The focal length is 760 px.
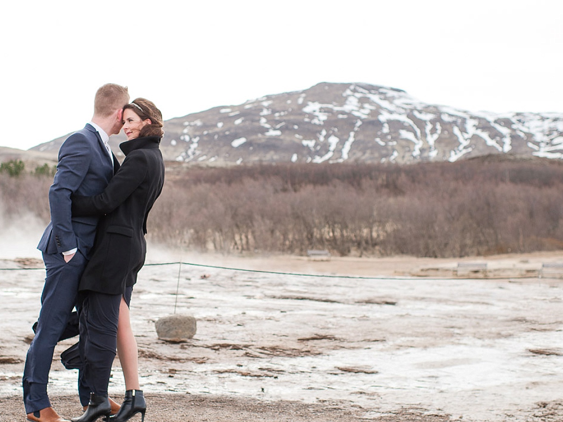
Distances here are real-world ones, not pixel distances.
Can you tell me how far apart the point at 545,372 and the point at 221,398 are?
4.08 m

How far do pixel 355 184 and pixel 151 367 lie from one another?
41.5 meters

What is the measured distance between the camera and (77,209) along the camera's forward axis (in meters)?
4.26

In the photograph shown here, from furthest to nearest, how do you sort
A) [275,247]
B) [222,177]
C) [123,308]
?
[222,177] > [275,247] > [123,308]

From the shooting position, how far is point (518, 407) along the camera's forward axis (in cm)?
688

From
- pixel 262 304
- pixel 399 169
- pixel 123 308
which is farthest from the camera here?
pixel 399 169

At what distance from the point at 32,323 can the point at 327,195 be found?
24048 mm

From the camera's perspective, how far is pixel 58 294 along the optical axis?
430cm

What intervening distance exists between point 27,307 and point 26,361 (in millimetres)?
8232

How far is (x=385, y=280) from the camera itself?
20.0 metres

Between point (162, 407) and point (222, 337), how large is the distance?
164 inches

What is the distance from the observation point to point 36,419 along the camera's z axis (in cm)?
442

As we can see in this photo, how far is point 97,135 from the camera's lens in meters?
4.42

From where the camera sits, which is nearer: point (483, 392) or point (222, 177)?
point (483, 392)

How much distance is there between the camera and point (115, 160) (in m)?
4.64

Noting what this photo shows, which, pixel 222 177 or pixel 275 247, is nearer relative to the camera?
pixel 275 247

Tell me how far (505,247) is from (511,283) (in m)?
13.2

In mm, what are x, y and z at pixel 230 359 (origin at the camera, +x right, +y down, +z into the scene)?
(-582, 1686, 8598)

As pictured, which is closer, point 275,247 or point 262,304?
point 262,304

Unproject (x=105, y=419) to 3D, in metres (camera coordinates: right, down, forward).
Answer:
(-1.08, 1.28, 4.62)

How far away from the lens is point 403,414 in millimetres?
6376

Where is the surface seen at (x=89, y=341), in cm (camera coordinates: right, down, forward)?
(-112, 76, 437)

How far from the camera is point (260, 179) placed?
45386 mm
